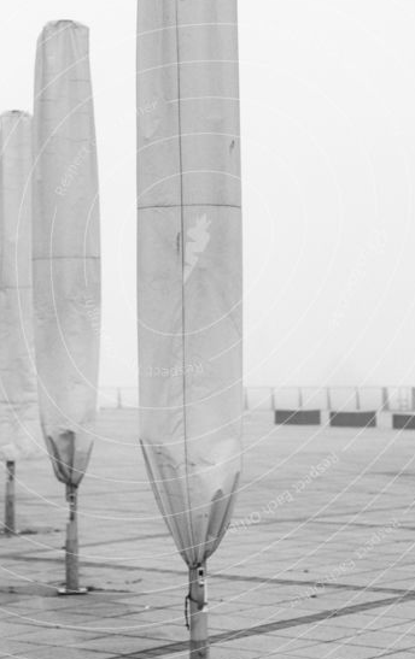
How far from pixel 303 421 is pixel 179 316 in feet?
134

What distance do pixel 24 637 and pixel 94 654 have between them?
1012 mm

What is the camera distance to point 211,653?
471 inches

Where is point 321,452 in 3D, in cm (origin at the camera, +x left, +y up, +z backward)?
(-290, -312, -3640)

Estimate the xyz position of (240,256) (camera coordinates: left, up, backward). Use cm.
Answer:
(-23, 51, -993)

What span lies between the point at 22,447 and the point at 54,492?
476cm

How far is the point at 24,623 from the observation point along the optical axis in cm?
1356

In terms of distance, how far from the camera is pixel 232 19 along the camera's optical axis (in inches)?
397

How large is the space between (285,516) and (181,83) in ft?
44.0

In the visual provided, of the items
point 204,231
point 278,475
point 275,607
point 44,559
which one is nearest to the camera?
point 204,231

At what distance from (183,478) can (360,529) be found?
11.1 m

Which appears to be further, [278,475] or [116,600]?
[278,475]

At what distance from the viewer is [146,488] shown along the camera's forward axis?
90.8ft

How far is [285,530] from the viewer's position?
20541mm

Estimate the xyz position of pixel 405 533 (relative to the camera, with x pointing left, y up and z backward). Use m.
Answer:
(-2.77, -2.84, -20.02)

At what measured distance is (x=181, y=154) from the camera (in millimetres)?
9909

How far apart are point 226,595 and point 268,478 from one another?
1451 cm

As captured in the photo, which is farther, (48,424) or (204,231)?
(48,424)

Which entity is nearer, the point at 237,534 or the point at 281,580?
the point at 281,580

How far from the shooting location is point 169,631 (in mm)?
13106

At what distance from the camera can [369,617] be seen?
1357 cm

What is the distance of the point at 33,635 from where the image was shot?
510 inches

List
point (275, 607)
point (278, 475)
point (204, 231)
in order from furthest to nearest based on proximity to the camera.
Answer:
point (278, 475), point (275, 607), point (204, 231)
